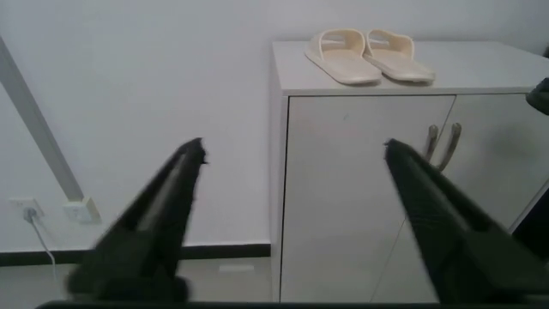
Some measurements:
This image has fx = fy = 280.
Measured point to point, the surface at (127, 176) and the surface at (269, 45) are 502 millimeters apart.
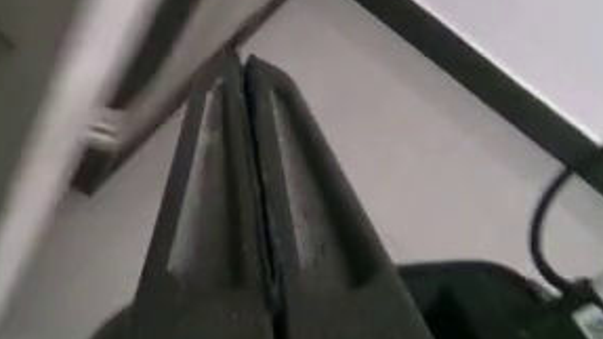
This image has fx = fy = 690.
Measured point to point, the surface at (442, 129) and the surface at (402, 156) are 139 millimeters apart.
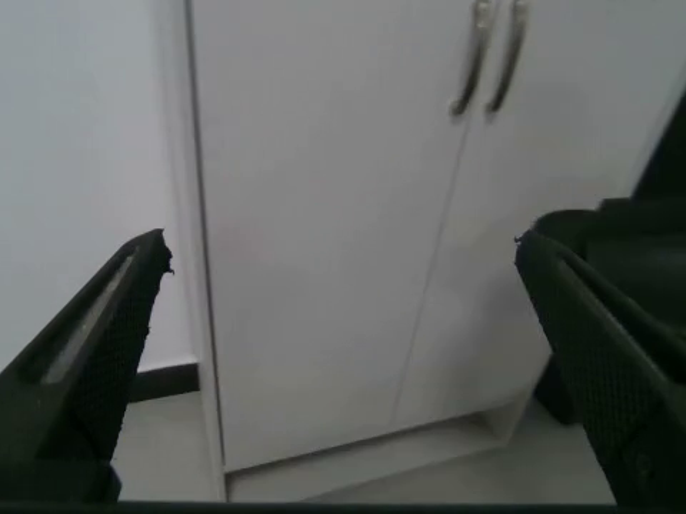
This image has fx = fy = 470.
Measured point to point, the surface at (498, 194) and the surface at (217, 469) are 464 millimeters apart.
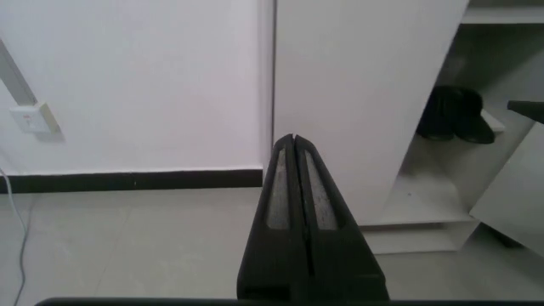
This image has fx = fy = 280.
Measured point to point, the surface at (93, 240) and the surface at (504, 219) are 936 millimeters apart.
